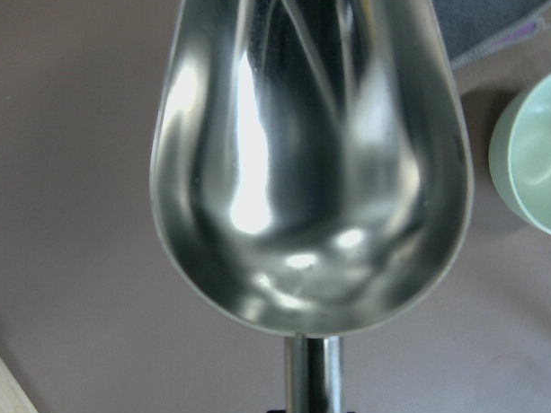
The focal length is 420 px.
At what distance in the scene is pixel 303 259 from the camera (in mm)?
142

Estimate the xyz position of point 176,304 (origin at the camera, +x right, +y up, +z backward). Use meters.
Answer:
(-0.082, -0.081, -0.344)

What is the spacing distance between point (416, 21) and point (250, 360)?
0.30 m

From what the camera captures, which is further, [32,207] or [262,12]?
[32,207]

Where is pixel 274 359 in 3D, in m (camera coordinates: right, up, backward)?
(-0.001, -0.134, -0.363)

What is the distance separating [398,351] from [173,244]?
12.04 inches

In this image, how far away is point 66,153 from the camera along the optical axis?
318 millimetres

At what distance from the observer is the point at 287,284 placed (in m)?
0.14

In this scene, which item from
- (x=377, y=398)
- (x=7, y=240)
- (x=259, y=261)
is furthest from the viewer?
(x=377, y=398)

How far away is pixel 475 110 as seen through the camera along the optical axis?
0.37 m

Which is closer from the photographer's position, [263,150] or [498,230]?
[263,150]

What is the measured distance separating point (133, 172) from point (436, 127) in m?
0.24

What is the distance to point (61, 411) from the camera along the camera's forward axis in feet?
1.11

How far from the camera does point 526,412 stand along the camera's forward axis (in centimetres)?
41.1

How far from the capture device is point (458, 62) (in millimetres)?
351

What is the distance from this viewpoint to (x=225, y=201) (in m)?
0.14

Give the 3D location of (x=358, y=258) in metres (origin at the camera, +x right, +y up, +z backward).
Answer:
(0.028, -0.018, -0.142)

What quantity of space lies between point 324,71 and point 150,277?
249mm

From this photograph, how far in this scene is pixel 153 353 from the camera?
1.132ft

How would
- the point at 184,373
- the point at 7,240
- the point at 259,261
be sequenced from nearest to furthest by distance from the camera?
the point at 259,261
the point at 7,240
the point at 184,373

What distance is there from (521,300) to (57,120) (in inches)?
17.21

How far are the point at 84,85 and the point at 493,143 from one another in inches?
13.04

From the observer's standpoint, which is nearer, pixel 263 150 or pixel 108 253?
pixel 263 150
